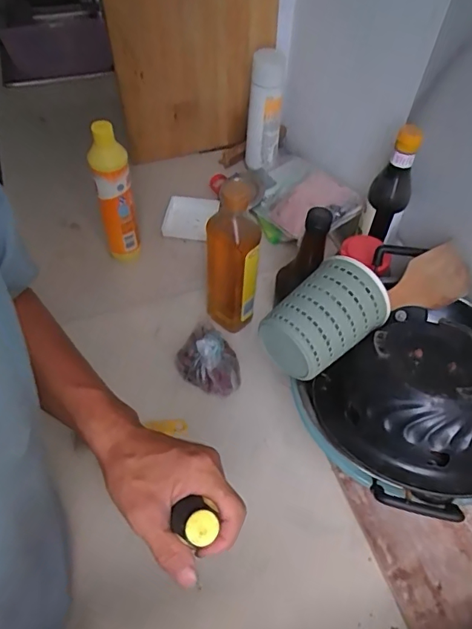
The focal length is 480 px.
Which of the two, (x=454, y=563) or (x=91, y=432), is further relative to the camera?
(x=454, y=563)

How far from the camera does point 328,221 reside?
561 mm

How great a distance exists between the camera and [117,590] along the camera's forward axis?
517mm

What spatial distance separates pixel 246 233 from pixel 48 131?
0.681 metres

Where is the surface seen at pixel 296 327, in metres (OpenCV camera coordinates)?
(0.060, 0.013, 0.477)

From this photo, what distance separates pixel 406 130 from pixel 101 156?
385 mm

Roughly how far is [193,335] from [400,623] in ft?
1.352

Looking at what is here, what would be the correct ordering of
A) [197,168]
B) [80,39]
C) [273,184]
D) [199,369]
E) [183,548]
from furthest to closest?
[80,39] → [197,168] → [273,184] → [199,369] → [183,548]

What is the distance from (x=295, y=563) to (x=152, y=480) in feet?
0.902

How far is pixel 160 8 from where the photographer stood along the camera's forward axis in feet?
2.504

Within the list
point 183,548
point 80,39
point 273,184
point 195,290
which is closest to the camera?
point 183,548

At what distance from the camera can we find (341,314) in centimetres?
49.0

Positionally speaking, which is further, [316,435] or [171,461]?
[316,435]

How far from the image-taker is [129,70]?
0.795 m

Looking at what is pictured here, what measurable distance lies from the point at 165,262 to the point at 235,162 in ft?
0.857

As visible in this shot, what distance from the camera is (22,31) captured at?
111.9cm

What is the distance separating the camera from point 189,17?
79.3 centimetres

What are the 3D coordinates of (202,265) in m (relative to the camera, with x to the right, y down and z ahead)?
(-0.057, -0.082, 0.806)

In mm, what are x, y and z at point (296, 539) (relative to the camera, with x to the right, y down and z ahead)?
(70, 263, 559)

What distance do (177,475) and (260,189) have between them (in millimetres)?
620

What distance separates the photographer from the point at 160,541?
13.85 inches

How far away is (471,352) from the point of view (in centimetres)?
49.2

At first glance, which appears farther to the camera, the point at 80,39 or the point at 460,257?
the point at 80,39
